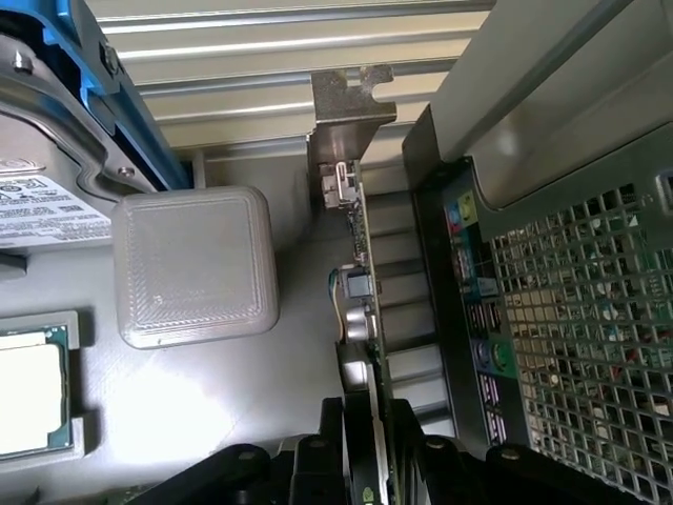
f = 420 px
Which side of the grey square block at x=195, y=263, right or left from the camera's view, is nearer to the gpu for a hand to reach in?
A) right
B) left
A)
Which wording, closer to or farther from, turns 'the silver end bracket is ___ the lens than the processor chip at x=25, y=395' into an incorrect statement?
A) closer to
B) farther from
B)
Would pushing the processor chip at x=25, y=395 toward the gpu send it rightward in this image?
A) yes
B) no
A)
Suppose someone exchanges the positions of the silver end bracket and the processor chip at x=25, y=395; where would the processor chip at x=25, y=395 sit relative to the silver end bracket in the photo, left or right?
A) right
B) left
A)
Suppose the grey square block at x=195, y=263 and the silver end bracket swapped spots. In the image, which side of the silver end bracket would the grey square block at x=195, y=263 then be on: left or right?
A) right
B) left
A)
